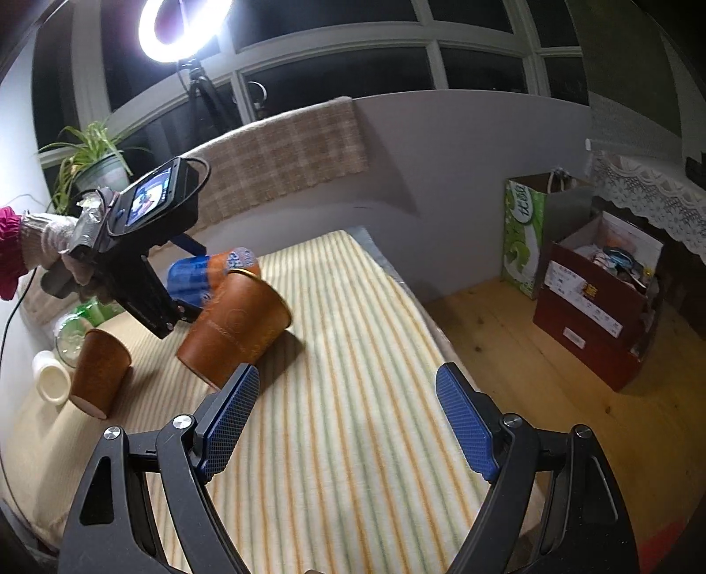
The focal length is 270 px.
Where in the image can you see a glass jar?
[71,336]

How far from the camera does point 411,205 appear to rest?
462 millimetres

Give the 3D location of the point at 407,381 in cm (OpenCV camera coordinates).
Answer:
(4.0, 5.9, 17.2)

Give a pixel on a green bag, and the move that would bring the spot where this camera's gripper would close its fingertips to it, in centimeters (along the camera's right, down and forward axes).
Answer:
(525,234), offset (36.4, -15.6, 33.2)

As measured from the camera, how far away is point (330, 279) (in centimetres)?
29.5

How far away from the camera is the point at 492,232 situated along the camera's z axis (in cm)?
53.3

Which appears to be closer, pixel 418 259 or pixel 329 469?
pixel 329 469

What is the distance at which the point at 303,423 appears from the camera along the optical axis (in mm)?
163

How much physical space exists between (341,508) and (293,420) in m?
0.071

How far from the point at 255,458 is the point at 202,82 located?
1.908 feet

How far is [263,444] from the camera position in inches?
6.08

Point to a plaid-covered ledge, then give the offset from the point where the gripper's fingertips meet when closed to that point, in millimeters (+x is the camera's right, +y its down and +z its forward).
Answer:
(283, 155), offset (-99, -244, 235)

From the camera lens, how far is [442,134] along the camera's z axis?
39.5cm

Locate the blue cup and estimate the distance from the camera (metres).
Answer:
(208, 274), 0.263 metres

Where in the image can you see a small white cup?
(51, 382)

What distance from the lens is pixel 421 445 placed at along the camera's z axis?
0.133 meters

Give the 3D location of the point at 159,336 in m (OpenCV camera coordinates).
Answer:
(-0.183, 0.042, 0.215)

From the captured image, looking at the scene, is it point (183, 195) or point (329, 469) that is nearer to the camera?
point (329, 469)

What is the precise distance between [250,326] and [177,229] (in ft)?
0.304

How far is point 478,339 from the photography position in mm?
478

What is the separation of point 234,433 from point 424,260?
1.661ft

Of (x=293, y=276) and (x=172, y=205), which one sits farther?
(x=293, y=276)
